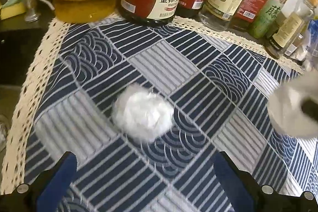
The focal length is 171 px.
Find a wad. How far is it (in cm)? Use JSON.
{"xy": [142, 116], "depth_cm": 14.8}
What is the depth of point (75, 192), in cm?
14.1
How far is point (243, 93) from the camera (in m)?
0.24
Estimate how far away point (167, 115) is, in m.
0.15
